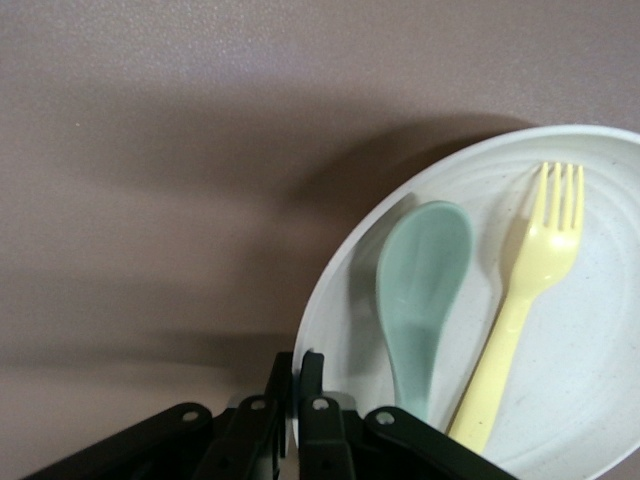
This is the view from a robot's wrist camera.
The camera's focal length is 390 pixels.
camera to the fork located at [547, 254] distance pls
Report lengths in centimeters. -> ~16 centimeters.
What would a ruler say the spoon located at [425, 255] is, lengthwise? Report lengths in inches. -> ~3 inches.
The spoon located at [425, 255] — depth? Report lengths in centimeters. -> ~16 centimeters.
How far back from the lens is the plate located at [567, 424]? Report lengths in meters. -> ~0.21 meters.
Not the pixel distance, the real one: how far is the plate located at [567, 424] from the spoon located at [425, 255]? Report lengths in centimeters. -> ~14 centimeters.
